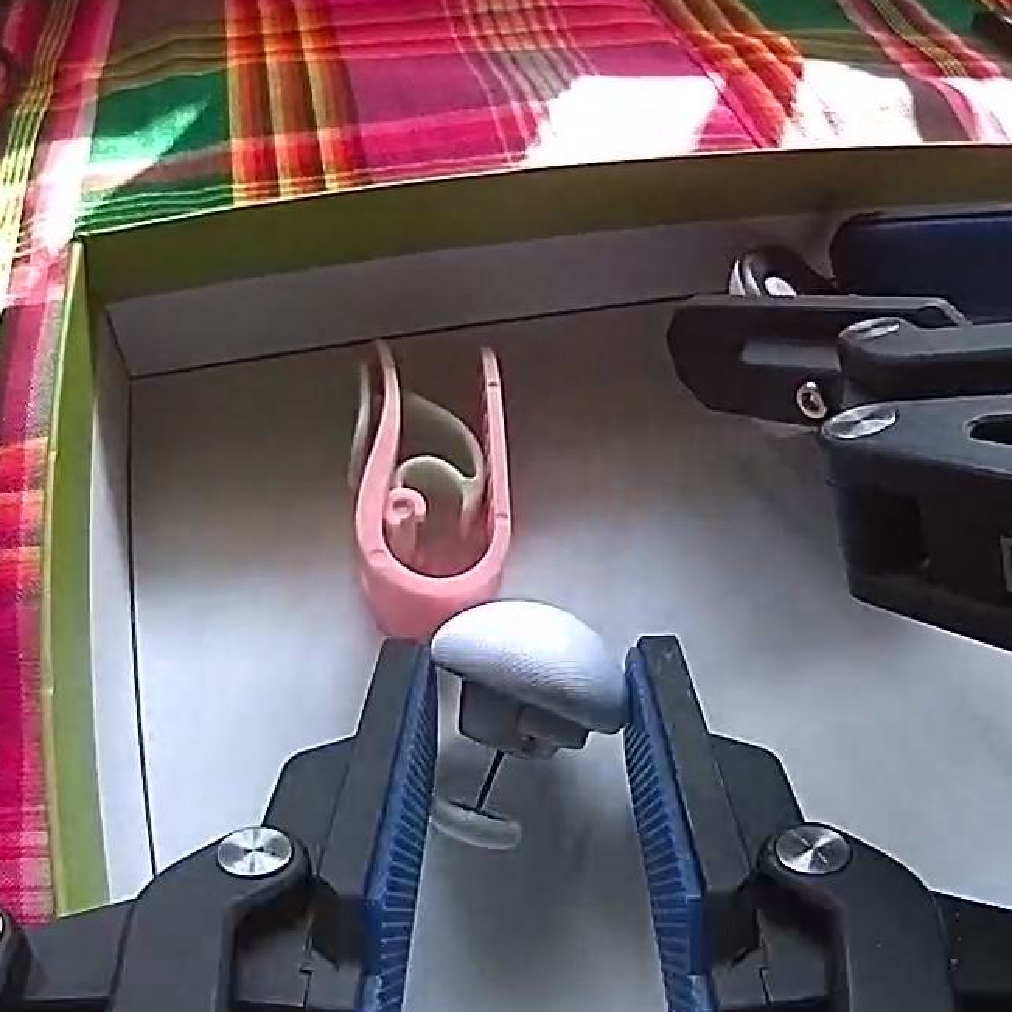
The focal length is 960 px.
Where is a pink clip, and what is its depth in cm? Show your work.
Pixel: (426, 507)
Opposite edges: (355, 494), (509, 486)
Apparent size = sqrt((509 - 355)^2 + (494 - 486)^2) = 154 px
Real size ≈ 2.1 cm
Depth = focal length * real size / apparent size = 960 * 2.1 / 154 = 13.1 cm
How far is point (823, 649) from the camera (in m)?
0.14
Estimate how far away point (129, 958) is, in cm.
6.1
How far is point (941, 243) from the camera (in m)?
0.15
